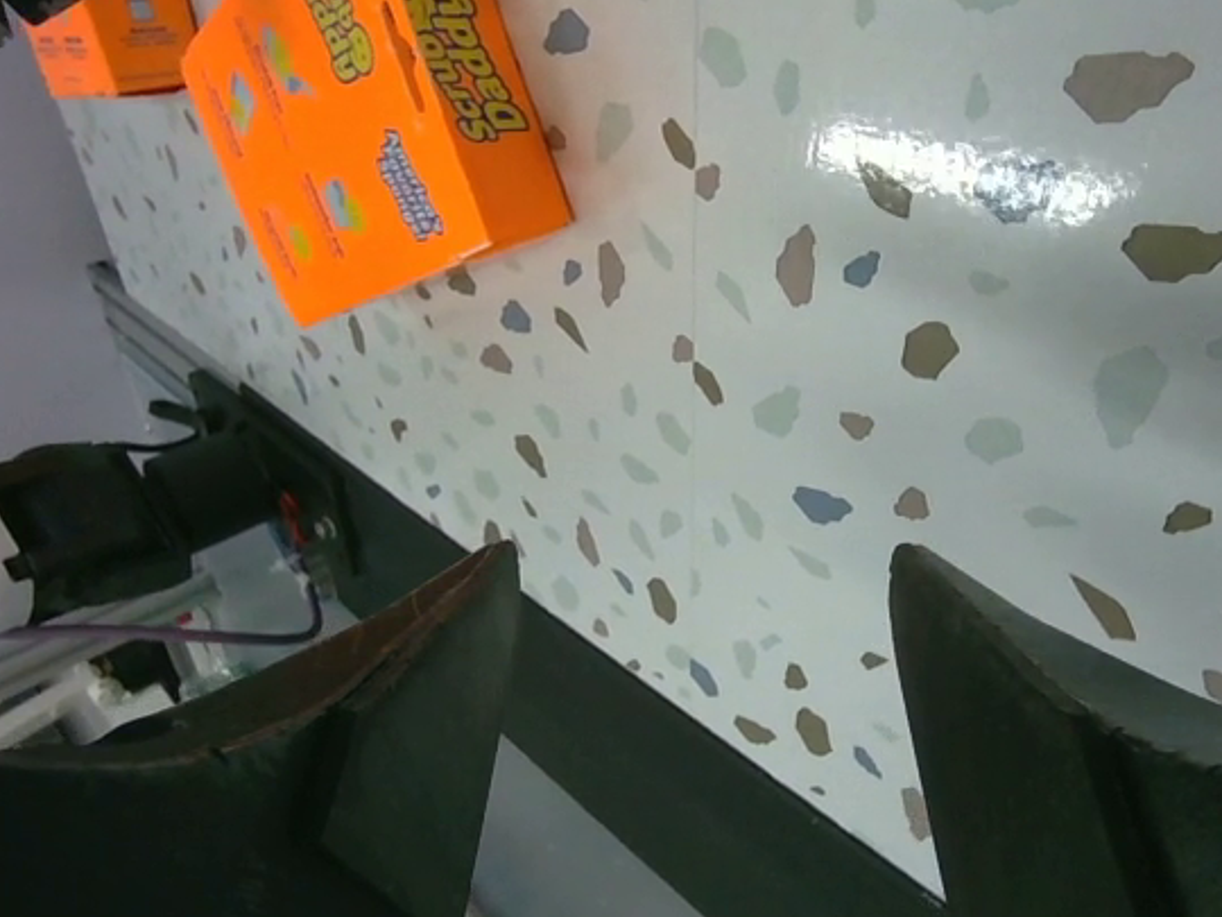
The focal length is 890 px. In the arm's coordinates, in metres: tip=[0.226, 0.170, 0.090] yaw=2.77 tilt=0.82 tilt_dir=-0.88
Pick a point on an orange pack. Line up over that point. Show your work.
Orange pack: pixel (354, 75)
Where the gripper would land: (957, 403)
Gap right in the image: about -0.170 m
Gap up in the image: about 0.061 m
Image right, in the arm's axes = (cos(yaw), sin(yaw)) = (cos(2.77), sin(2.77)) = (-0.932, 0.363)
Image up, in the arm's axes = (-sin(yaw), cos(yaw)) = (-0.363, -0.932)
Move = gap right * image right + gap up * image up = -0.170 * (-0.932, 0.363) + 0.061 * (-0.363, -0.932) = (0.136, -0.119) m
Target = tip + move = (0.226, 0.170) + (0.136, -0.119) = (0.362, 0.051) m
Length of the move = sqrt(0.136^2 + (-0.119)^2) = 0.181 m
Lined up before the move (within 0.02 m)? 0.181 >= 0.02, so no
